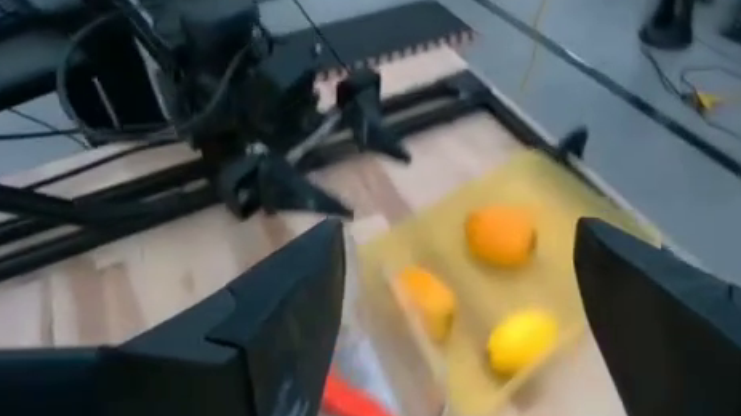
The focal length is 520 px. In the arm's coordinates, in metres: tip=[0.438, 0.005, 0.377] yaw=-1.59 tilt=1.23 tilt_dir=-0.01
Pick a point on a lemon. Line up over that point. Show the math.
Lemon: at (524, 336)
Spot straight below the gripper: below the picture
Offset right in the picture ~ 0.077 m
Offset up in the picture ~ 0.176 m
Picture right, in the arm's axes = (cos(yaw), sin(yaw)) = (cos(-1.59), sin(-1.59)) = (-0.019, -1.000)
Picture up, in the arm's axes = (-sin(yaw), cos(yaw)) = (1.000, -0.019)
Move = offset right * picture right + offset up * picture up = 0.077 * (-0.019, -1.000) + 0.176 * (1.000, -0.019) = (0.175, -0.080) m
New position = tip + move = (0.438, 0.005) + (0.175, -0.080) = (0.613, -0.075) m
Length of the move = sqrt(0.175**2 + (-0.080)**2) = 0.192 m
Lined up already (within 0.02 m)? 0.192 >= 0.02, so no
